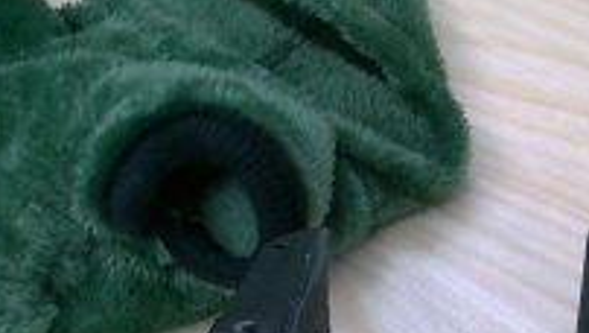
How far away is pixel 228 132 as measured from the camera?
0.12m

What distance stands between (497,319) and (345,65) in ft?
0.32

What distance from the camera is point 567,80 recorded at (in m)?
0.20

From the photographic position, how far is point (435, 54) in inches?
7.40

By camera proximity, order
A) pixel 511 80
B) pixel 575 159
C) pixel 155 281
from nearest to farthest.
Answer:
pixel 155 281 < pixel 575 159 < pixel 511 80

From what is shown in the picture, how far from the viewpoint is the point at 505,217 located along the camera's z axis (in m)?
0.17

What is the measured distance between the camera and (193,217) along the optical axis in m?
0.15

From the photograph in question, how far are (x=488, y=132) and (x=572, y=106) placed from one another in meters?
0.03

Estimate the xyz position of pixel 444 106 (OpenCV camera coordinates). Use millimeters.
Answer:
(41, -16, 170)

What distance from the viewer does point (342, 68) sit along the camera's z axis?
208mm

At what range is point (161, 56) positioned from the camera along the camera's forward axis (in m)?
0.19

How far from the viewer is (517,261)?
0.16 m

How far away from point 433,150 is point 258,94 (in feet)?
0.21

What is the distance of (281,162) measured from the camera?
0.13 m

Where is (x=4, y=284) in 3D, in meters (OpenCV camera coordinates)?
(-0.063, 0.027, 0.150)

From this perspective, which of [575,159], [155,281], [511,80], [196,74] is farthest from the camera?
[511,80]

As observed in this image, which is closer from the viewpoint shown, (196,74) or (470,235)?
(196,74)

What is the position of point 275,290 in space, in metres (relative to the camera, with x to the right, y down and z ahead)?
(-0.002, 0.016, 0.081)

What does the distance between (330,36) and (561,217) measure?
0.10 metres

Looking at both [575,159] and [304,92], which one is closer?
[575,159]

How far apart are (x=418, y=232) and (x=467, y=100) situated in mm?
52

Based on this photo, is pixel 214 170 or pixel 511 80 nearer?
pixel 214 170

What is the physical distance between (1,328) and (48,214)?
0.088 ft
